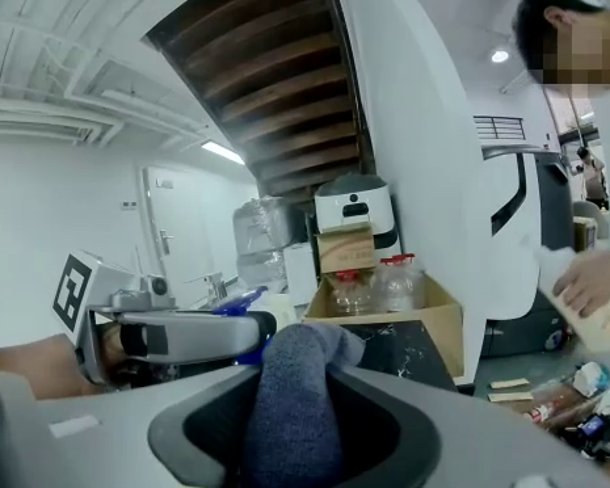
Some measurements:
- the spot at pixel (263, 211) range from camera: 1.55 m.
- distance camera to the spot at pixel (457, 221): 0.57 m.
- pixel of the dark blue-grey cloth: (294, 415)
